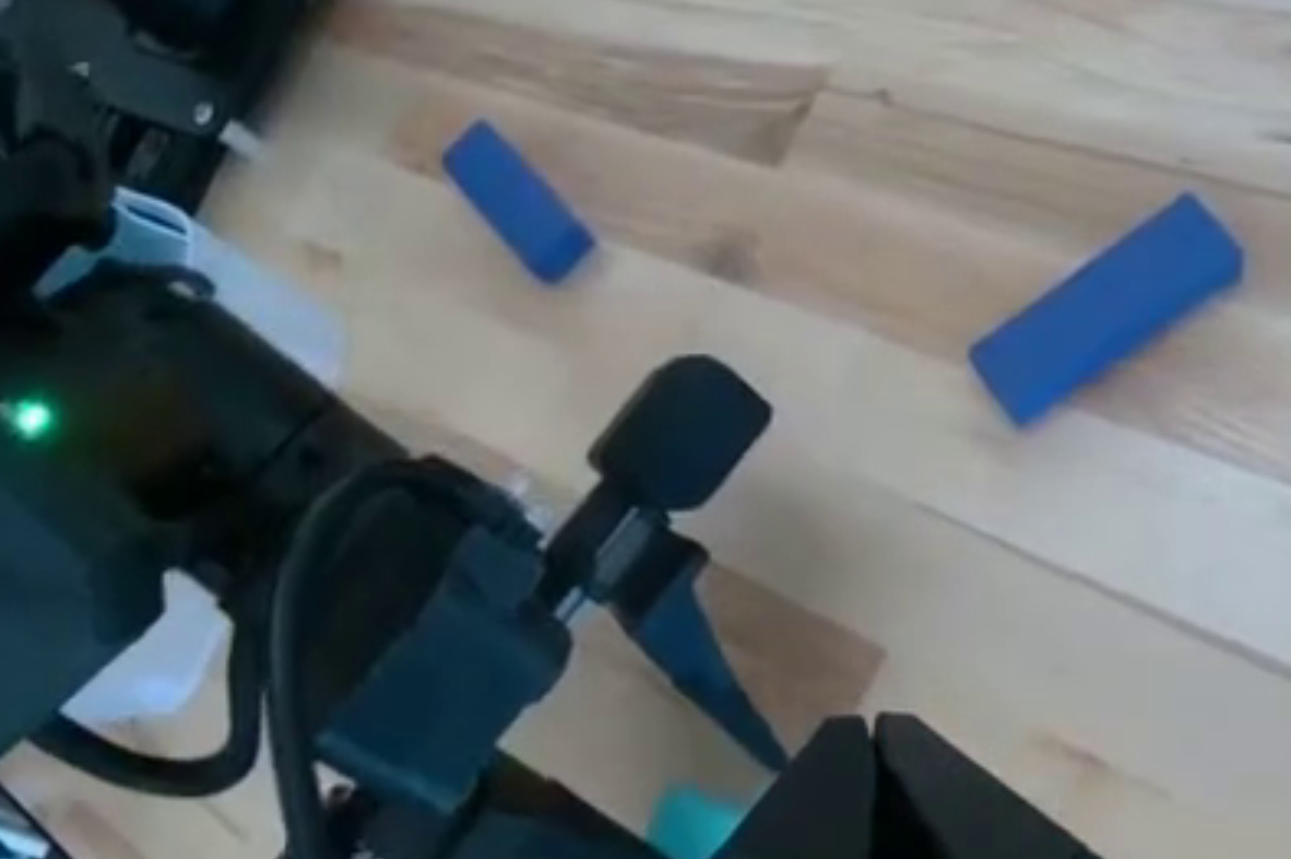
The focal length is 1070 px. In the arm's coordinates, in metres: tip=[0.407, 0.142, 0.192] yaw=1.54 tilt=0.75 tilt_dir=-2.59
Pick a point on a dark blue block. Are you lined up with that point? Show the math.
Dark blue block: pixel (1168, 267)
Spot straight below the gripper: (1151, 817)
Gap right in the image ≈ 0.019 m
Gap up in the image ≈ 0.149 m
Image right, in the arm's axes = (cos(yaw), sin(yaw)) = (cos(1.54), sin(1.54)) = (0.031, 1.000)
Image up, in the arm's axes = (-sin(yaw), cos(yaw)) = (-1.000, 0.031)
Move = gap right × image right + gap up × image up = 0.019 × (0.031, 1.000) + 0.149 × (-1.000, 0.031) = (-0.148, 0.024) m
Goal = tip + move = (0.407, 0.142) + (-0.148, 0.024) = (0.259, 0.166) m
Distance to move = √((-0.148)² + 0.024²) = 0.150 m
Lined up (within 0.02 m)? 0.150 ≥ 0.02, so no
